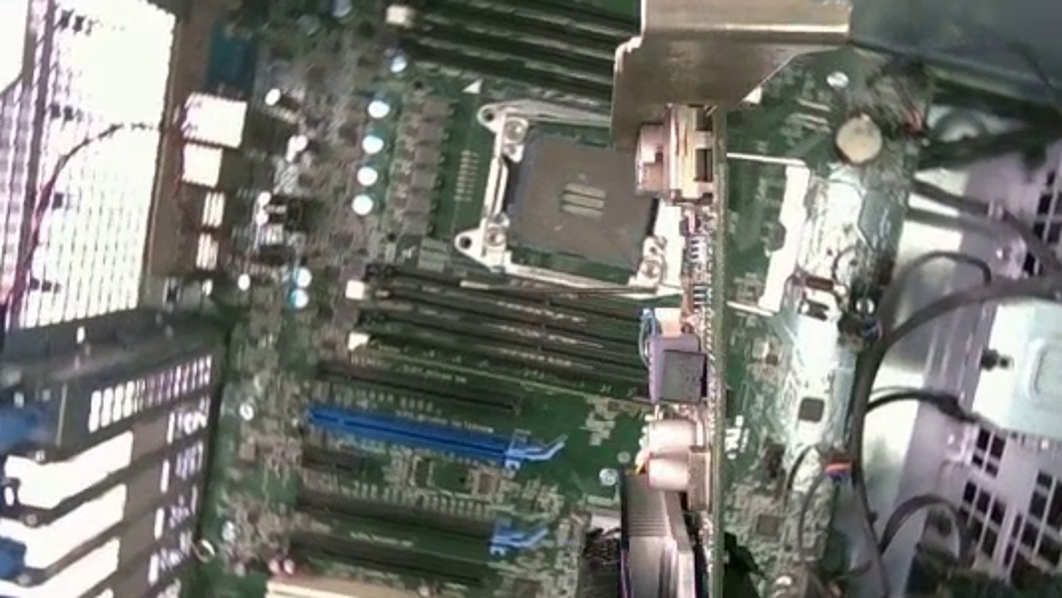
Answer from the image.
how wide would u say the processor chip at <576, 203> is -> 6.0 cm
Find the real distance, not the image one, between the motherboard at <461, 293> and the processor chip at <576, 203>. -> 6.4 cm
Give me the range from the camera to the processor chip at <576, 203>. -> 34.2 cm
